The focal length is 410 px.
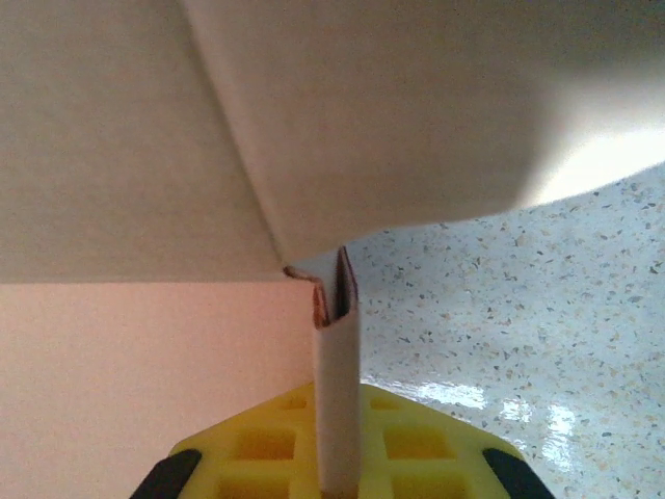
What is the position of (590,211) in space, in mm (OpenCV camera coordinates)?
(101, -17, 159)

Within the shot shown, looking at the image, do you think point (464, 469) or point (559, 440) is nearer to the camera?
point (464, 469)

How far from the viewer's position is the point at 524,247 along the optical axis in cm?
16.9

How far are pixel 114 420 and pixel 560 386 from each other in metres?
0.169

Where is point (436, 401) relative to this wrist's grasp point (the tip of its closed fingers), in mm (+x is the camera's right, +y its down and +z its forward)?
(47, 35, 98)

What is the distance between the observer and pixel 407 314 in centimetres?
18.9

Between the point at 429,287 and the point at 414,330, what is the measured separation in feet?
0.072

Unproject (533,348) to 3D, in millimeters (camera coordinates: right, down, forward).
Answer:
(86, 41, 174)

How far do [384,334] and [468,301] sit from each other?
42 millimetres

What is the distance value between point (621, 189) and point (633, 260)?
0.028 meters

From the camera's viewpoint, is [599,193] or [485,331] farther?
[485,331]

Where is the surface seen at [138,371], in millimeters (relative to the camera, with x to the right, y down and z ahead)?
(-49, 30, 102)

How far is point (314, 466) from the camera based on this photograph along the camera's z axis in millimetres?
59

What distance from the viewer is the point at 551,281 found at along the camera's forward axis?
0.550ft

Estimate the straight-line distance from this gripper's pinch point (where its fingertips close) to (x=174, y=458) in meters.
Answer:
0.041

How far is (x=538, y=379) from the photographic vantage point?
17.5cm

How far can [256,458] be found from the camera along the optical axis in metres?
0.069

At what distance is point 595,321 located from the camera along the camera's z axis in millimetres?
164

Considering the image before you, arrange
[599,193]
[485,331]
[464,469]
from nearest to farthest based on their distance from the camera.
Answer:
[464,469]
[599,193]
[485,331]

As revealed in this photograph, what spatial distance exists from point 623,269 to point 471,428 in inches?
5.10

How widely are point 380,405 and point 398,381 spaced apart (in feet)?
0.398

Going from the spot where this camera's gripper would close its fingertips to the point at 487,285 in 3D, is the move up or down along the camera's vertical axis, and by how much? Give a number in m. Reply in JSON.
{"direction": "up", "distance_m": 0.021}

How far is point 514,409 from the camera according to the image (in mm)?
180

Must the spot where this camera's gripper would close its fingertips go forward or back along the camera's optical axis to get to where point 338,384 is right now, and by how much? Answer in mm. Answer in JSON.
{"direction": "back", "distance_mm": 43}

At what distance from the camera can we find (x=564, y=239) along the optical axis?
164 mm

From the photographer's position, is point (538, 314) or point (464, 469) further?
point (538, 314)

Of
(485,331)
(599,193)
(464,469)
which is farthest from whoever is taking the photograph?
(485,331)
